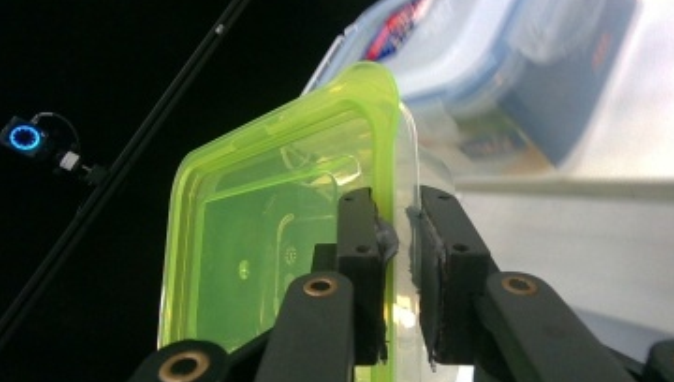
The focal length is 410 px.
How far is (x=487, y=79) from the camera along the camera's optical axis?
0.461 feet

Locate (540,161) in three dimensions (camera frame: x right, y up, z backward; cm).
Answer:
(8.5, 1.2, -16.5)

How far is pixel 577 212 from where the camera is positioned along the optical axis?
1.194ft

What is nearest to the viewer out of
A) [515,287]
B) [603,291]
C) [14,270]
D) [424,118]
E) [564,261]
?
[515,287]

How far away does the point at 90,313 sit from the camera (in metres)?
1.040

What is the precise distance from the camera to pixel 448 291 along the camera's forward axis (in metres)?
0.075

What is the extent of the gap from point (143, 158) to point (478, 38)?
1.088 metres

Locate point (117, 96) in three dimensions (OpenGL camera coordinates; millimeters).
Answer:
(-559, 241, -1068)

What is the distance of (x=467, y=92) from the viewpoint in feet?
0.476

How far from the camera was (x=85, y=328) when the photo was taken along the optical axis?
103.5cm

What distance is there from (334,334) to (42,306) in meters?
1.191

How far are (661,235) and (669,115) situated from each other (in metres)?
0.206

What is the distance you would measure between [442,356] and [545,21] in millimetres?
124

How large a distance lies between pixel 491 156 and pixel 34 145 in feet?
3.733

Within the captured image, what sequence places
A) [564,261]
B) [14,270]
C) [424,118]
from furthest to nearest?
[14,270] → [564,261] → [424,118]

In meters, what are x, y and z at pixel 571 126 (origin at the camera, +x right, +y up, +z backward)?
(0.095, 0.026, -0.160)

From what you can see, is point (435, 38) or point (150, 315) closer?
point (435, 38)

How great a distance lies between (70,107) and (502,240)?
41.56 inches

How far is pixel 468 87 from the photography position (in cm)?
14.4

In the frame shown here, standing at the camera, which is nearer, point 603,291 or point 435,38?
point 435,38

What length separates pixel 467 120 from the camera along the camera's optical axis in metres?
0.153

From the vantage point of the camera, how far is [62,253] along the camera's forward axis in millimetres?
1012
